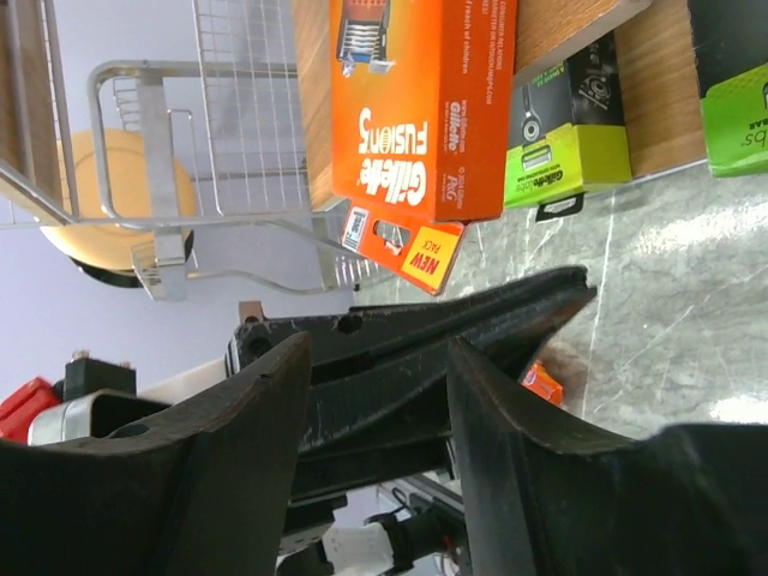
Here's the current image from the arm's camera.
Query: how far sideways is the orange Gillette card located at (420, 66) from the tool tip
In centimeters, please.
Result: right by 1.3 centimeters
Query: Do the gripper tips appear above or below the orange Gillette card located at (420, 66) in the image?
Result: below
